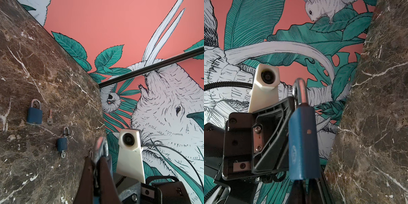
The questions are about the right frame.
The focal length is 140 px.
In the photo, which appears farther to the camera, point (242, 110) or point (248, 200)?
point (242, 110)

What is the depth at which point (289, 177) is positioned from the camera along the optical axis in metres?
0.08

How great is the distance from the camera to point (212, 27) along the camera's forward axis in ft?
1.77

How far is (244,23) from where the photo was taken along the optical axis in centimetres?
55.2

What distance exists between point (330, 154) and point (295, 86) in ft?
1.71

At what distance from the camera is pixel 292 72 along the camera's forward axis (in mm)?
593

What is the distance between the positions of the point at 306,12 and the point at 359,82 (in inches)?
13.23

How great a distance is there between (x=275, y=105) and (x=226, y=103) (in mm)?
522

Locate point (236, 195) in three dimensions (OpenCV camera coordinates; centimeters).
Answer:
(-11.2, 14.1, 22.4)

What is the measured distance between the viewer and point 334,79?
61.8cm

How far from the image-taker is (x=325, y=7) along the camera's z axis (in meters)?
0.59

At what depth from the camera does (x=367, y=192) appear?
0.32 meters

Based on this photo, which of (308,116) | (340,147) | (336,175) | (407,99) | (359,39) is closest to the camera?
(308,116)

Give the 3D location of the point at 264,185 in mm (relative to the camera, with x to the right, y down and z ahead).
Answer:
(-189, 352, 633)

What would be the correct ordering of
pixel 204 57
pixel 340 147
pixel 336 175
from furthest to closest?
pixel 204 57
pixel 340 147
pixel 336 175

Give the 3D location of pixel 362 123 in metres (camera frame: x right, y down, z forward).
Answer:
(0.164, 0.059, 0.418)

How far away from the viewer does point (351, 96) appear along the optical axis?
1.757 ft

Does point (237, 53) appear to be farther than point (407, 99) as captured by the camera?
Yes

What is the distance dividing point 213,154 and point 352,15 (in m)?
0.66

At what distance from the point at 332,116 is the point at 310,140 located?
56.7 cm

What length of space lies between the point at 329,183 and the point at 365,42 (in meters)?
0.51

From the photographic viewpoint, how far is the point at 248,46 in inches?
22.10

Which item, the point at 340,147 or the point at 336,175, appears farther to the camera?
the point at 340,147
